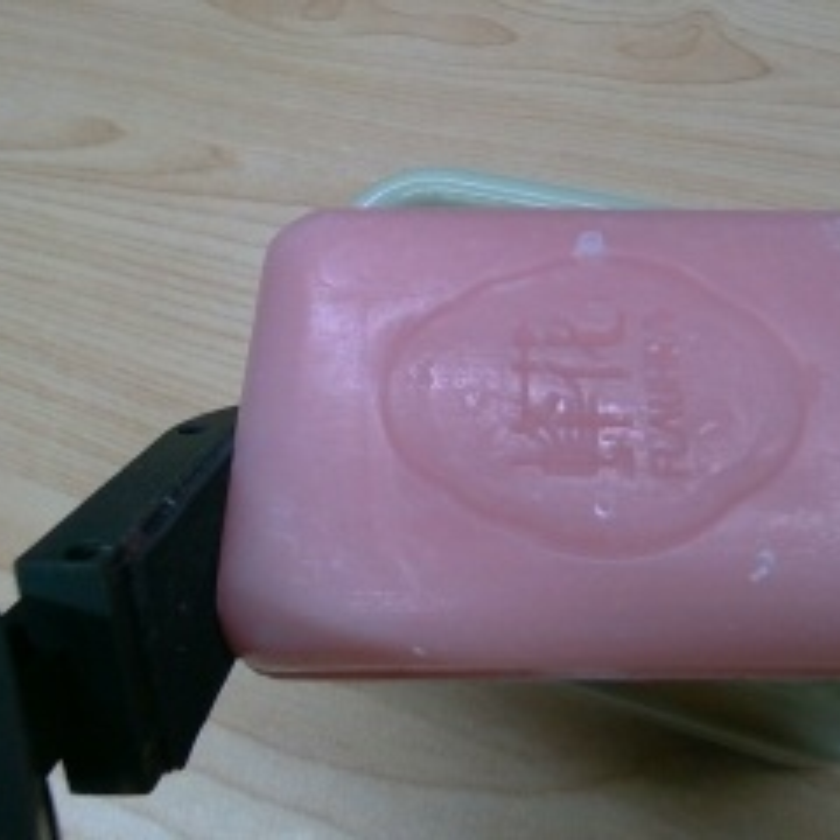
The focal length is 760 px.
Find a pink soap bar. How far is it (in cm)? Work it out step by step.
Location: (593, 453)
Edge pixels: (596, 211), (596, 677)
Size in the image = 677 − 211 = 466 px
Real size ≈ 4.7 cm
Depth = focal length × real size ÷ size in the image = 760 × 4.7 ÷ 466 = 7.7 cm
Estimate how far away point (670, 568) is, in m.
0.068
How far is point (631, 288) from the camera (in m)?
0.077
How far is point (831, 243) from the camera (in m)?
0.079
